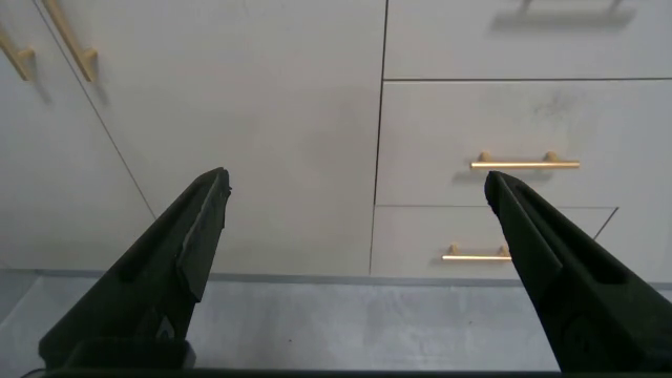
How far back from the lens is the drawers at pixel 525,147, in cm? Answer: 47.0 cm
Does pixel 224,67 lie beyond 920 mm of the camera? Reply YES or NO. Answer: NO
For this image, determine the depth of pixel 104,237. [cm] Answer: 67.3 cm
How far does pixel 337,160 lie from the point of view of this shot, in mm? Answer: 493 mm
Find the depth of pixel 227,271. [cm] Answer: 72.9 cm
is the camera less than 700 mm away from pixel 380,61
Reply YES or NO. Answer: YES
